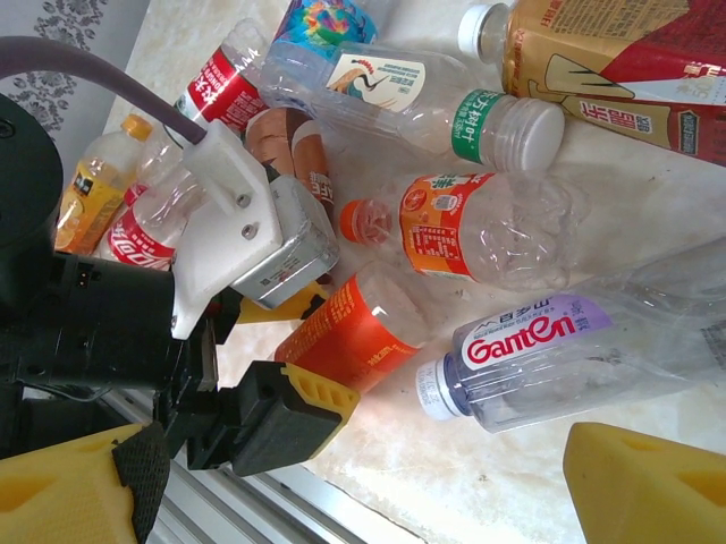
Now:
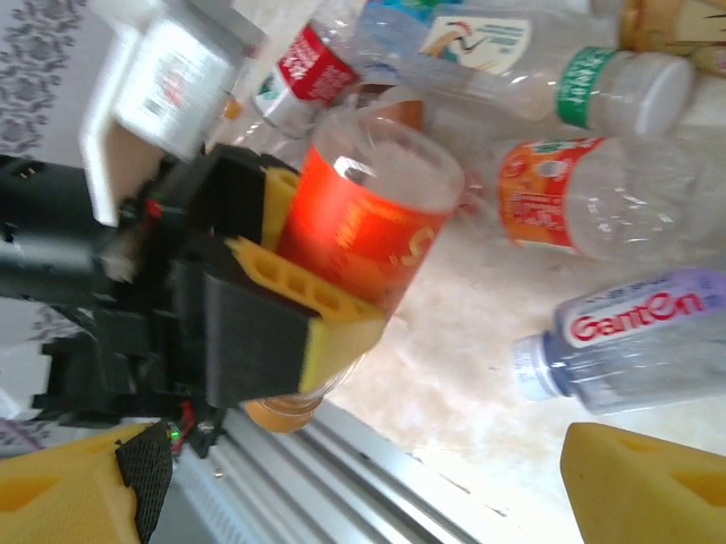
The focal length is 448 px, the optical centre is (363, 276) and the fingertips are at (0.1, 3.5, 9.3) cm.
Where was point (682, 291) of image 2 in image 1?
[558, 315]
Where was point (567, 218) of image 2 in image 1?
[462, 248]
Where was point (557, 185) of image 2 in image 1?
[452, 218]
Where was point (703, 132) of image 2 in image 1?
[576, 169]
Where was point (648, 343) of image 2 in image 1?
[535, 363]
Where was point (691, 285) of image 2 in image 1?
[565, 309]
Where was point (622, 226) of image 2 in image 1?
[509, 256]
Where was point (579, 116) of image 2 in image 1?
[472, 152]
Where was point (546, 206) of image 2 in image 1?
[443, 238]
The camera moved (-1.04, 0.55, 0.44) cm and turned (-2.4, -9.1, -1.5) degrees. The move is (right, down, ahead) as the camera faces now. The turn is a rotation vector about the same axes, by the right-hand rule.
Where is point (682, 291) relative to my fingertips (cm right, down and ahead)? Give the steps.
Match in image 1: (558, 315)
Lens distortion: small
Corrected for the turn = (558, 315) rotated by (2.4, 9.1, 1.5) degrees = (648, 305)
Parallax in x = 648 - 682 = -34 px
Pixels from centre = 648 - 363 = 285 px
Depth = (focal length × move right - pixels from centre × move ahead) / parallax = (448 × (-1.04) - 285 × 0.44) / (-34) = (-465.92 - 125.4) / (-34) = -591.32 / (-34) = 17.4 cm
Right of the camera ≈ 12.6 cm
Down from the camera ≈ 0.6 cm
From the fingertips = (right, down, depth) - fingertips = (12.6, 0.6, 17.4) - (0.1, 3.5, 9.3) = (12.5, -2.9, 8.1) cm
Between the fingers? no
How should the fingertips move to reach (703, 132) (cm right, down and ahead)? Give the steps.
Match in image 1: (576, 169)
Lens distortion: small, but there's too little parallax to triangulate reliably
Estimated depth ≈ 22.2 cm
Right of the camera ≈ 17.1 cm
Down from the camera ≈ -7.3 cm
From the fingertips = (right, down, depth) - fingertips = (17.1, -7.3, 22.2) - (0.1, 3.5, 9.3) = (17.0, -10.8, 12.9) cm
Between the fingers? no
